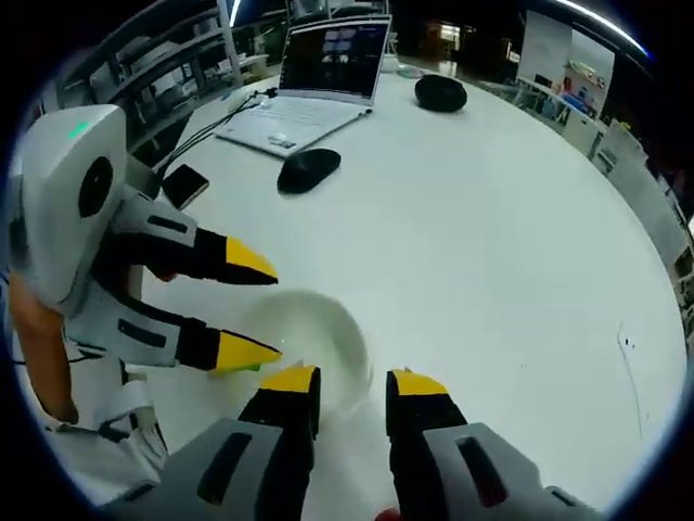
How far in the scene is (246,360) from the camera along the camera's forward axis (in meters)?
0.108

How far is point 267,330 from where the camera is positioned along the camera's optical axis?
19.5 centimetres

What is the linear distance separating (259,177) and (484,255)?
0.338 m

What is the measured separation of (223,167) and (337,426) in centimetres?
44.6

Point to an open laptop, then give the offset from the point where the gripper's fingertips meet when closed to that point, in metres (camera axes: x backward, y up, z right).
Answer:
[315, 80], offset (-0.316, 0.516, -0.107)

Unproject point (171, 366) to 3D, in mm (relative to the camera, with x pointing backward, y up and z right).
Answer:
(-75, -50, -86)

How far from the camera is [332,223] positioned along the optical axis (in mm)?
264

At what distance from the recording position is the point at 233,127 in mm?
450

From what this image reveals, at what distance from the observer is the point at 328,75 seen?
41.7 cm

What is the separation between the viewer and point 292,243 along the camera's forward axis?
252 millimetres

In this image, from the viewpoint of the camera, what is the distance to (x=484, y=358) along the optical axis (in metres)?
0.172

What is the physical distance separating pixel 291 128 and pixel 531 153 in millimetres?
531

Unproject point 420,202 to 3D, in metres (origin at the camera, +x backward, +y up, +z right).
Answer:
(-0.275, 0.075, 0.086)

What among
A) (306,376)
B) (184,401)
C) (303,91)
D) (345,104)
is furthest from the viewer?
(303,91)

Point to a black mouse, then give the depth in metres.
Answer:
(308,169), 0.286 metres

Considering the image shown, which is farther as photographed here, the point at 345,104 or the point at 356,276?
the point at 345,104

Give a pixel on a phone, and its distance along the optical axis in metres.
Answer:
[185,185], 0.334 metres

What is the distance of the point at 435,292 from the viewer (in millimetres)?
211

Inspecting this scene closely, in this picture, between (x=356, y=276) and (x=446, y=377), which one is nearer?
(x=446, y=377)

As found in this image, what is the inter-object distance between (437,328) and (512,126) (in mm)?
616
